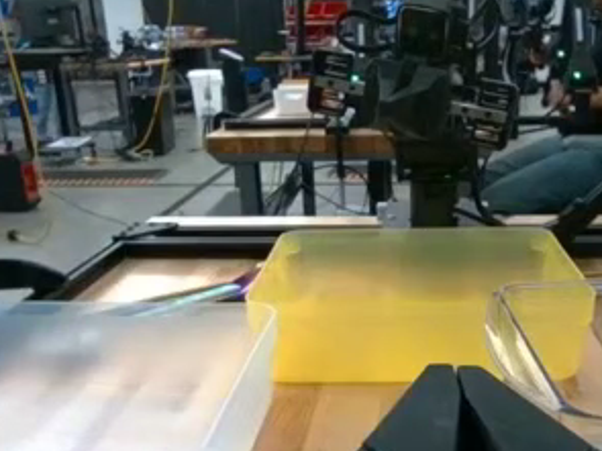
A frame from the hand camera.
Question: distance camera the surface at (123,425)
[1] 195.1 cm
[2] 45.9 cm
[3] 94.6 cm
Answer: 2

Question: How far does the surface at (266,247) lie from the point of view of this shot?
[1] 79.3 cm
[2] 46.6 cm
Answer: 1

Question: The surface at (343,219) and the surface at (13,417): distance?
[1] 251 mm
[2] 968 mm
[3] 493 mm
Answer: 3

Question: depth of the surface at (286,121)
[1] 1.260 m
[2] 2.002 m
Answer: 2

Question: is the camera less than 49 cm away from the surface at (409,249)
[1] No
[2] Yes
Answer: 1

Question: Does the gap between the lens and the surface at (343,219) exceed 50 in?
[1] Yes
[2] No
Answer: 2

